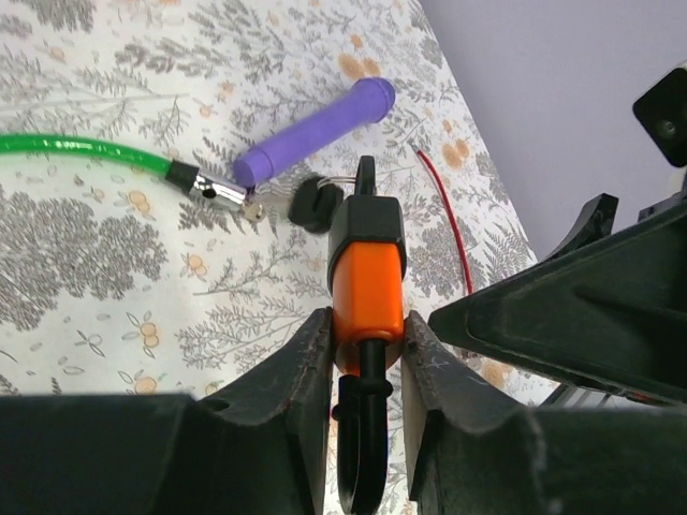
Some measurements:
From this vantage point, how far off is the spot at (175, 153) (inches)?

14.6 inches

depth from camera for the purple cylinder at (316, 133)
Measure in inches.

17.2 inches

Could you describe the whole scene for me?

The camera looks down past black gripper jaws at a pale surface decorated with grey leaves and small orange fruit. Several colourful items are on or above it, in green, purple, red and orange. A plain greyish area is visible beyond the surface's edge at the upper right.

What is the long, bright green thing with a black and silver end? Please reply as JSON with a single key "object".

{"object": "cable lock"}

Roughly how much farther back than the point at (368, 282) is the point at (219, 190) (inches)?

9.2 inches

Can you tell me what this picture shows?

A black gripper is holding an orange and black object above a surface with a botanical pattern, where a purple cylinder, a green cable and a thin red strip are lying.

